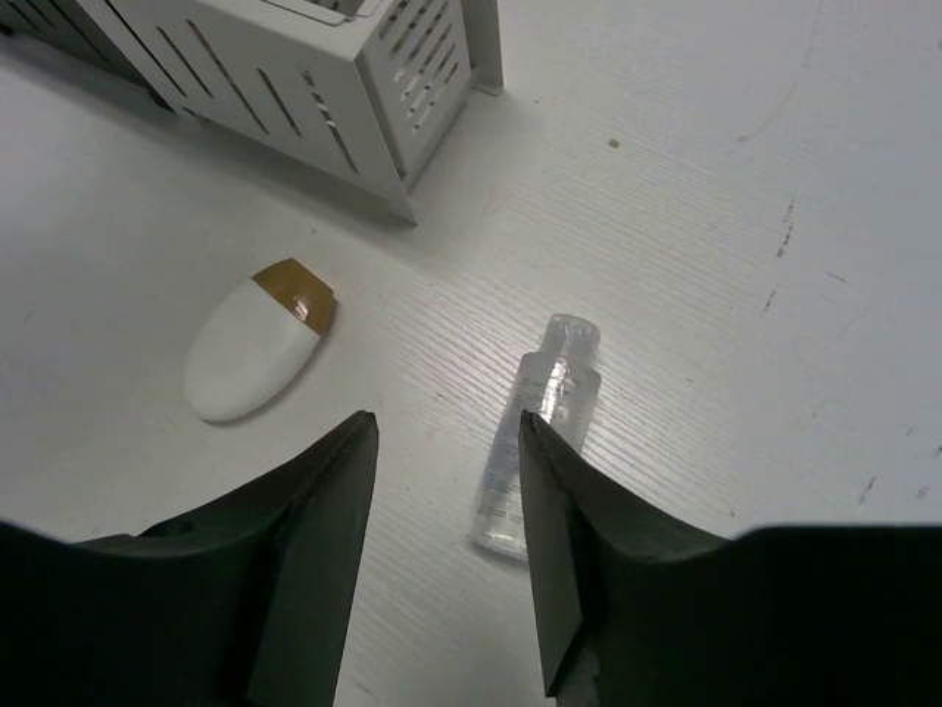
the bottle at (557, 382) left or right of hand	right
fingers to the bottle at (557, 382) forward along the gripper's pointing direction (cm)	8.2
